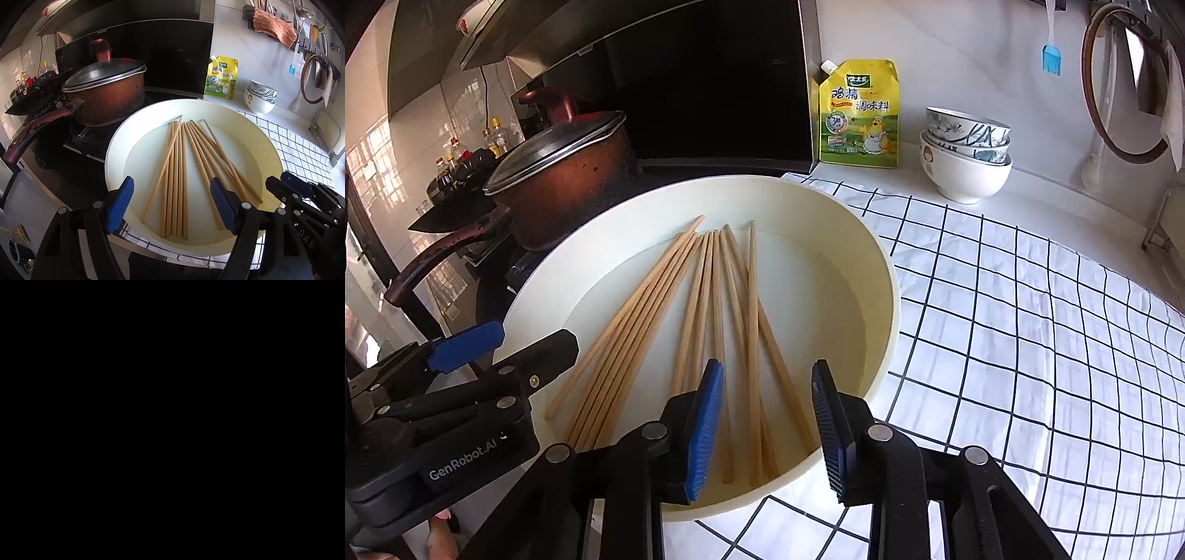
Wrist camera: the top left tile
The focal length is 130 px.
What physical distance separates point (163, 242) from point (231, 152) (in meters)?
0.215

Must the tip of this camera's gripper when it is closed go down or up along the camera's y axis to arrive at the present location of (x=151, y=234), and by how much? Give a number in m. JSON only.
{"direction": "down", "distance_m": 0.068}

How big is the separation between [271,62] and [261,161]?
0.448 m

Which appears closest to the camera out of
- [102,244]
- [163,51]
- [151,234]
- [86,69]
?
[102,244]

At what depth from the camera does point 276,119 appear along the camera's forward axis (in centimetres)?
42.8

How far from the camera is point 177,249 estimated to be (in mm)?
92

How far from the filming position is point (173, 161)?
0.228m

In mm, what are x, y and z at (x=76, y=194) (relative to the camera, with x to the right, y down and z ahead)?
(-185, 97, 192)

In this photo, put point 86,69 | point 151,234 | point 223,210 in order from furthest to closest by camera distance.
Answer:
1. point 86,69
2. point 151,234
3. point 223,210

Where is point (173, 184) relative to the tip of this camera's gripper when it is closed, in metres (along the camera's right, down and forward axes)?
(0.002, 0.027, 0.068)

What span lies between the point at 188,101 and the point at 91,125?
212 mm

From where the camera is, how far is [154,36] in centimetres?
34.9

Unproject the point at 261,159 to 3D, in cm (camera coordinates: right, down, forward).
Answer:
(18.2, 3.0, 22.3)

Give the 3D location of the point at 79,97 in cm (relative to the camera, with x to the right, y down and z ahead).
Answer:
(-16.2, -8.2, 17.7)

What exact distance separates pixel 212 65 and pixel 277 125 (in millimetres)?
335

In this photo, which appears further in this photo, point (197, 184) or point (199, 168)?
point (199, 168)

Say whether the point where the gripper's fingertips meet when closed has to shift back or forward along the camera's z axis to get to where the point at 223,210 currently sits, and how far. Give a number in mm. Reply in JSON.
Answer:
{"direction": "back", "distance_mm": 49}

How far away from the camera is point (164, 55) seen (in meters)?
0.397

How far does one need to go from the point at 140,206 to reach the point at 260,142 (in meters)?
0.251

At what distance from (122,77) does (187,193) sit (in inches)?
8.35

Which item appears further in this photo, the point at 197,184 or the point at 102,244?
the point at 197,184

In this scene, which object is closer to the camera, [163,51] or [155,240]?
[155,240]

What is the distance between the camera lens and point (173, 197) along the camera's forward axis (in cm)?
18.1

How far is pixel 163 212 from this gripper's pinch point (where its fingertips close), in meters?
0.070

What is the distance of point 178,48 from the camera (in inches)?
14.39

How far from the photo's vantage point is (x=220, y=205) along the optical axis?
88 millimetres

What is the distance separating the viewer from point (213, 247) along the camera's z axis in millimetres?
115
